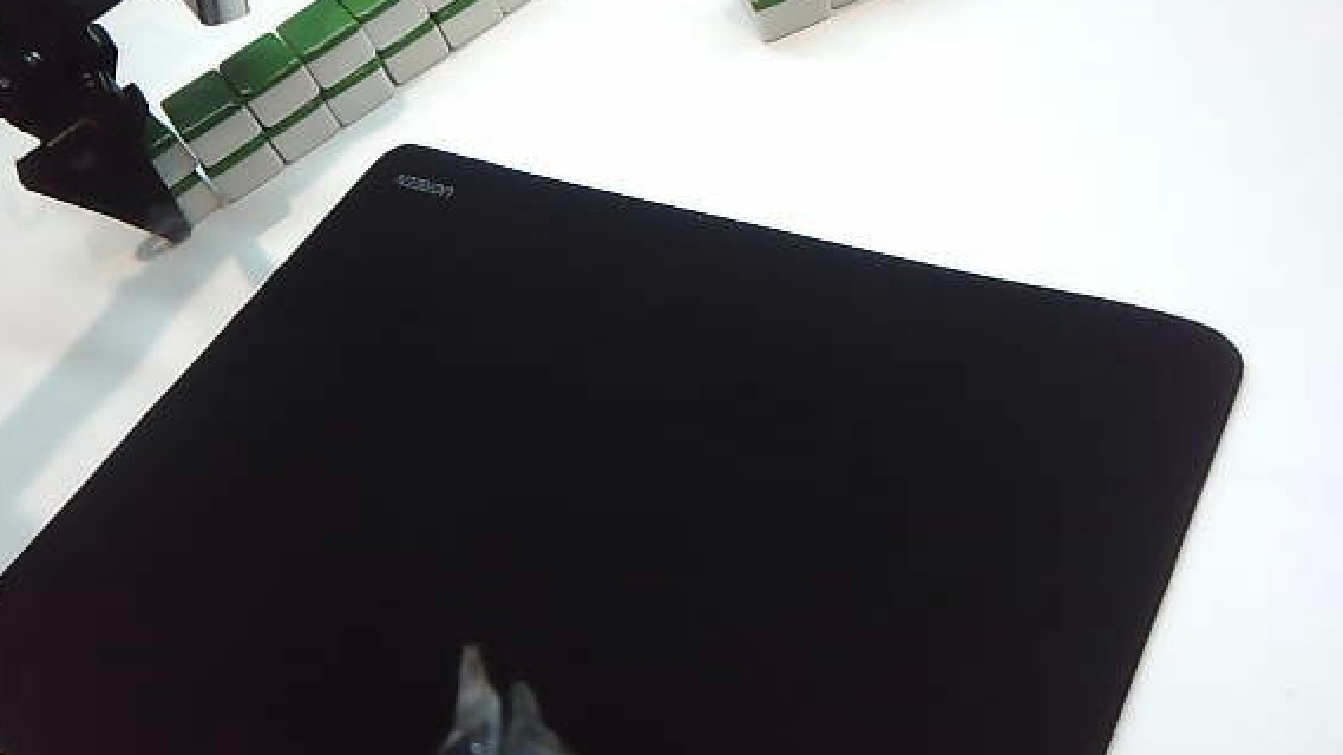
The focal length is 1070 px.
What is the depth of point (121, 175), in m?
0.48
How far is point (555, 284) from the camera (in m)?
0.41
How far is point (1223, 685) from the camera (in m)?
0.26
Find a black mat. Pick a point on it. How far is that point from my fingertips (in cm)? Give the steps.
Where the fingertips would meet: at (501, 701), depth ~ 9.6 cm
Black mat: at (636, 527), depth ~ 33.4 cm
Ahead = object depth - fingertip depth = 33.4 - 9.6 = 23.8 cm
Right of the fingertips ~ 2.0 cm
Down from the fingertips ~ 3.9 cm
Straight-line distance = sqrt(ahead**2 + right**2 + down**2) = sqrt(23.8**2 + 2.0**2 + 3.9**2) = 24.2 cm
